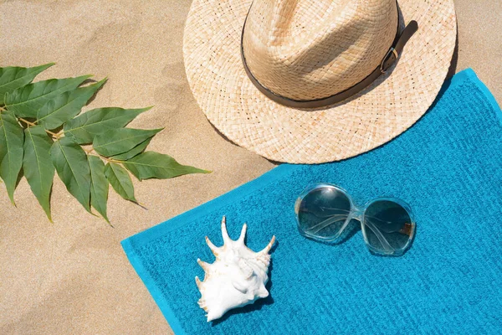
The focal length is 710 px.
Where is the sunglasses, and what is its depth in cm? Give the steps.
Position in the image: (341, 209)
Opposite edges: (294, 205), (414, 232)
Size in the image = sqrt((414 - 294)^2 + (232 - 205)^2) = 123 px
Actual size ≈ 14.4 cm
Distance = focal length * actual size / size in the image = 710 * 14.4 / 123 = 83.1 cm
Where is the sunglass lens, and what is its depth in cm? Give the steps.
Position in the image: (322, 211)
Opposite edges: (302, 233), (341, 191)
Size in the image = sqrt((341 - 302)^2 + (233 - 191)^2) = 57 px
Actual size ≈ 6.8 cm
Distance = focal length * actual size / size in the image = 710 * 6.8 / 57 = 84.7 cm
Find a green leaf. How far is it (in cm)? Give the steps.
Position in the image: (38, 165)
Opposite edges: (33, 126), (50, 221)
Size in the image = sqrt((50 - 33)^2 + (221 - 126)^2) = 97 px
Actual size ≈ 11.5 cm
Distance = focal length * actual size / size in the image = 710 * 11.5 / 97 = 84.2 cm
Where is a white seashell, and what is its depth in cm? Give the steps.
Position in the image: (233, 275)
Opposite edges: (207, 321), (273, 236)
Size in the image = sqrt((273 - 207)^2 + (321 - 236)^2) = 108 px
Actual size ≈ 12.2 cm
Distance = focal length * actual size / size in the image = 710 * 12.2 / 108 = 80.2 cm
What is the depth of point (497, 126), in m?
0.851
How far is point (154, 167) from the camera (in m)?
0.862
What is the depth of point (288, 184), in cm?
85.6
